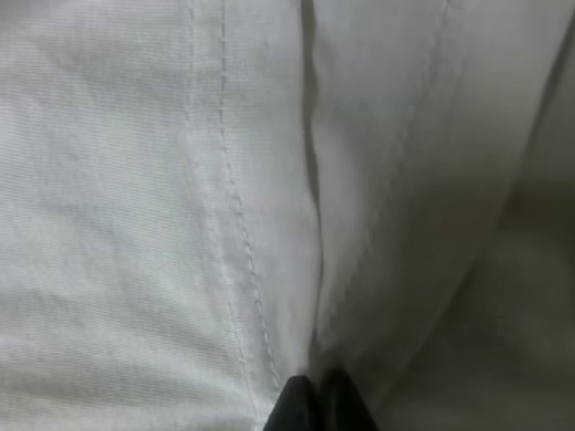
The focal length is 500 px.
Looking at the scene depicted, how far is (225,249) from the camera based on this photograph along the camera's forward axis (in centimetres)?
9.5

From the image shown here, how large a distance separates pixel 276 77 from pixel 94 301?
0.058 meters

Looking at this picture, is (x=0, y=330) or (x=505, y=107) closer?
(x=505, y=107)

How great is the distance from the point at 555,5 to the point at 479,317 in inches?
2.12

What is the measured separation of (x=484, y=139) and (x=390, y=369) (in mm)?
45

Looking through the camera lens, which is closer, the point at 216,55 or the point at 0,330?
the point at 216,55

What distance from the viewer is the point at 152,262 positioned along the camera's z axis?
0.323 ft

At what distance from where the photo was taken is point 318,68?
8.6 cm

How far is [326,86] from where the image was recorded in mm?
87

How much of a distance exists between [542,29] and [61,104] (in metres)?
0.087

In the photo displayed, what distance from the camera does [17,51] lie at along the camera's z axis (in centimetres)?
9.7

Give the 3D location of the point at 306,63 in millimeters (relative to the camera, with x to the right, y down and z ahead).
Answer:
(3, -26, 87)

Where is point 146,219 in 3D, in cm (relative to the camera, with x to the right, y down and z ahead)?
(-2.7, 0.1, 9.7)

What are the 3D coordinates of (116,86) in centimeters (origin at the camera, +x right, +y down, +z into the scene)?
(-3.2, -2.4, 9.5)

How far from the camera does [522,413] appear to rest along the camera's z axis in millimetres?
89

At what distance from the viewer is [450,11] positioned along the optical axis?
0.081 m

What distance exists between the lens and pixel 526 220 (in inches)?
3.32

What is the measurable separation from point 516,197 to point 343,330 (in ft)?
0.129

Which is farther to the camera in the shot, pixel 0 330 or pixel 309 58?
pixel 0 330

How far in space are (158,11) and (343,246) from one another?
53mm

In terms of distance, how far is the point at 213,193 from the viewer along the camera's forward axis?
0.093m
